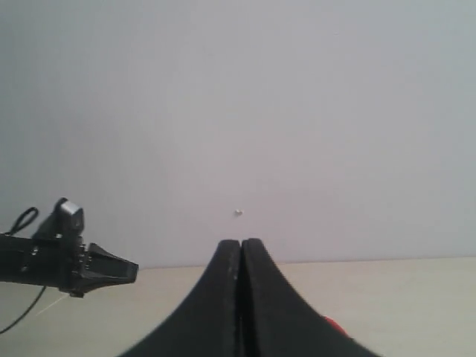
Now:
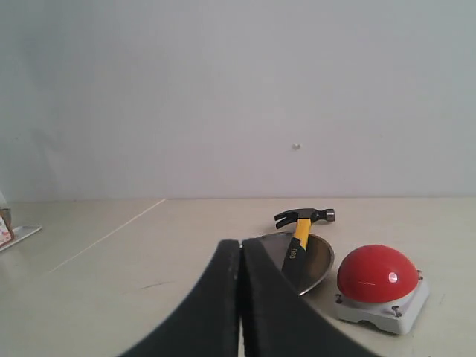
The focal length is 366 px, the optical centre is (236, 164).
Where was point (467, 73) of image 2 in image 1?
[382, 148]
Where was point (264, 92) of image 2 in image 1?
[206, 161]
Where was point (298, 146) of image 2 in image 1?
[240, 212]
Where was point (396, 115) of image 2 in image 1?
[326, 184]
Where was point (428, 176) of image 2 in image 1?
[359, 241]
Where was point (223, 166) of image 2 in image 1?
[166, 233]
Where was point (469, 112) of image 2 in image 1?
[388, 182]
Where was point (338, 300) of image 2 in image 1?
out of view
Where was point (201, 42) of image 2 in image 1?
[145, 114]
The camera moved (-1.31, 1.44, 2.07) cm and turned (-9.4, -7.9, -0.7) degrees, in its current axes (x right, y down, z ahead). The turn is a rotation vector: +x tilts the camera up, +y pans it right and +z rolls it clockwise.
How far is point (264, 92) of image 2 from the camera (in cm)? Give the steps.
Same point in image 1: (206, 161)
Lens distortion: small
Corrected for the turn = (206, 161) rotated by (9.4, 7.9, 0.7) degrees = (257, 100)
Shift in y = 100 - 92 = 8 px, too small to triangulate
Depth by eye ≈ 77.9 cm
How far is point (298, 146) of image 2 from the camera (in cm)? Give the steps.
Same point in image 1: (240, 212)
Lens distortion: small
Corrected for the turn = (240, 212) rotated by (9.4, 7.9, 0.7) degrees = (291, 152)
Shift in x = 291 - 298 = -7 px, too small to triangulate
Depth by eye ≈ 78.7 cm
